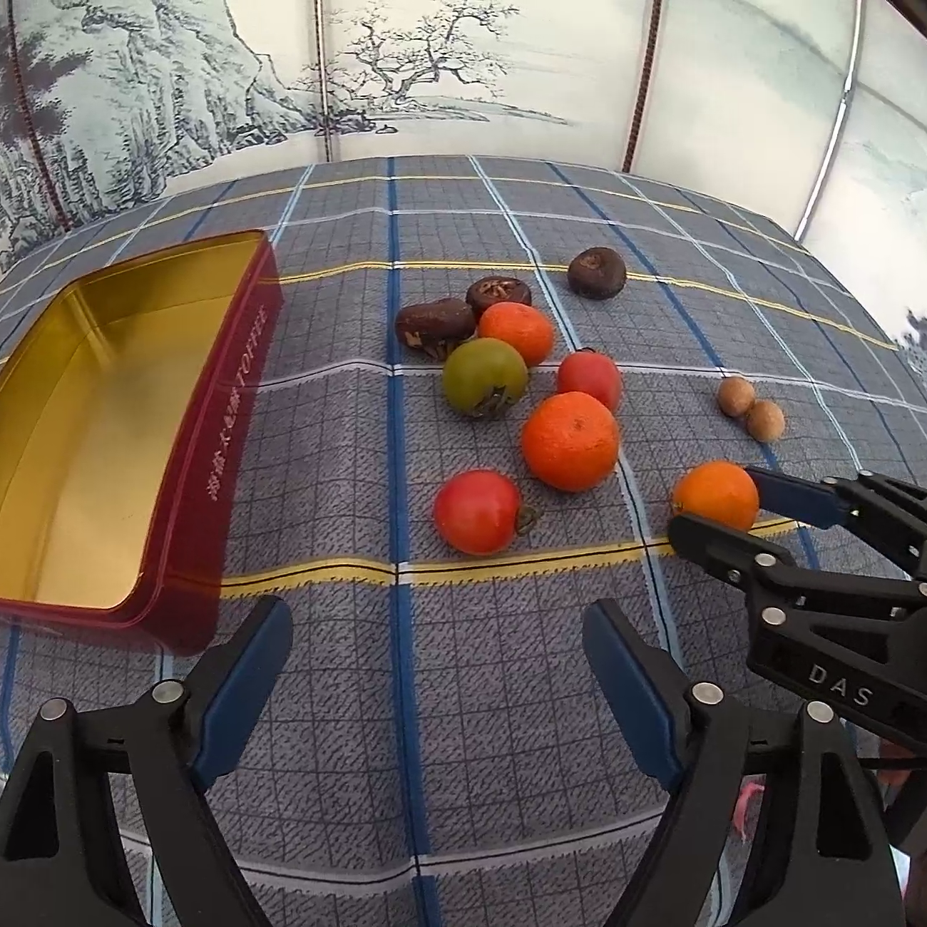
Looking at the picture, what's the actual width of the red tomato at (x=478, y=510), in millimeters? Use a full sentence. The red tomato at (x=478, y=510) has a width of 33 mm.
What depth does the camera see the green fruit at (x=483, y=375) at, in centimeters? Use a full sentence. The green fruit at (x=483, y=375) is at a depth of 17.9 cm.
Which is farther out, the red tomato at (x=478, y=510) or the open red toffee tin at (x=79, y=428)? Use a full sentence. Comparing the red tomato at (x=478, y=510) with the open red toffee tin at (x=79, y=428), the object at greater depth is the open red toffee tin.
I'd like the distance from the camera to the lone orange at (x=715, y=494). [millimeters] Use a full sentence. The distance from the camera to the lone orange at (x=715, y=494) is 150 mm.
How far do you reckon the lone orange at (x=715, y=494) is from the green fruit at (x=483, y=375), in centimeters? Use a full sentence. A straight line from the lone orange at (x=715, y=494) to the green fruit at (x=483, y=375) would be 10.9 cm long.
